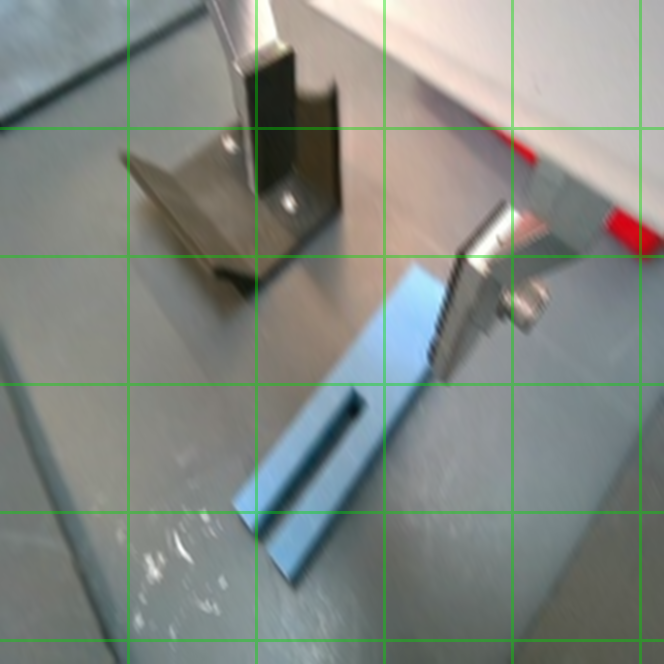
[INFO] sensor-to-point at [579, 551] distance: 18.4 cm
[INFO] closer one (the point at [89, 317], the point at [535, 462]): the point at [535, 462]
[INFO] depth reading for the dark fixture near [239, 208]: 29.8 cm
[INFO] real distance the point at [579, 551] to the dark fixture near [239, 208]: 25.6 cm
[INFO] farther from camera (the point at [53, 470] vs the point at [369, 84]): the point at [369, 84]
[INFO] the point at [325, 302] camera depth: 26.5 cm
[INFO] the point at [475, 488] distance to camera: 20.7 cm
